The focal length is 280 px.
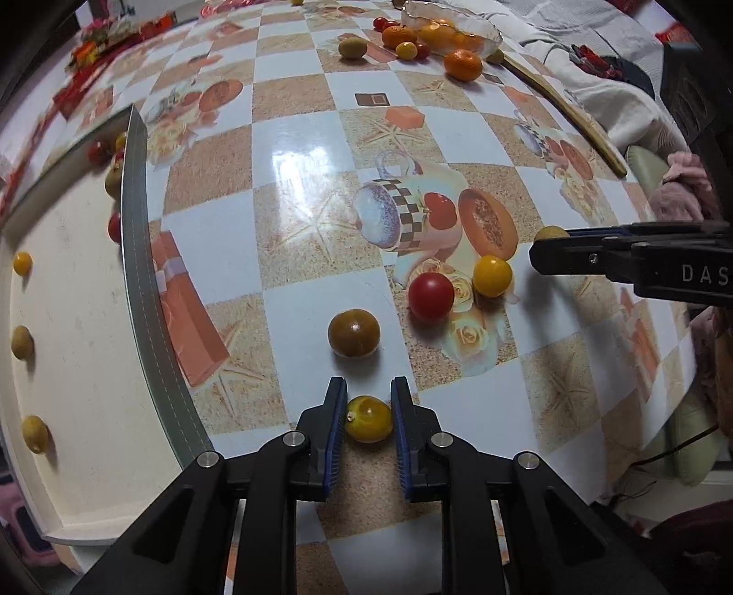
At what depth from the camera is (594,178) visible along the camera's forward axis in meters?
0.197

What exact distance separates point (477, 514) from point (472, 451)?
0.95 inches

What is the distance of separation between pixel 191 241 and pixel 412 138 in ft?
0.520

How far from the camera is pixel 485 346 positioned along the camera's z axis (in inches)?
5.57

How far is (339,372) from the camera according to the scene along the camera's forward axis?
0.130 metres

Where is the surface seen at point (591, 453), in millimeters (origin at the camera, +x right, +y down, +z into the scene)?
(156, 99, 134)

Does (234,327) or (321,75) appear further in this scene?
(321,75)

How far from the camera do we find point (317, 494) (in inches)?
2.57

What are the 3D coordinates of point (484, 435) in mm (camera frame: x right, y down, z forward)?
(61, 65, 131)

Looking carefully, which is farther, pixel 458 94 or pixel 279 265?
pixel 458 94

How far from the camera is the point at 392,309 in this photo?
14.0 cm

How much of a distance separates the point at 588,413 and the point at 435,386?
12.0 cm

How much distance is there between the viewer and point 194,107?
159 millimetres

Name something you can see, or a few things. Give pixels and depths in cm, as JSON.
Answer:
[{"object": "yellow cherry tomato", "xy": [369, 419], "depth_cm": 10.8}]

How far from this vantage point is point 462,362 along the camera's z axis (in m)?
0.138

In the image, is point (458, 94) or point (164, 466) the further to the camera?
point (458, 94)

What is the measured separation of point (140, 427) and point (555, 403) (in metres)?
0.239

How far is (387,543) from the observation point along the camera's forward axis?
0.110m
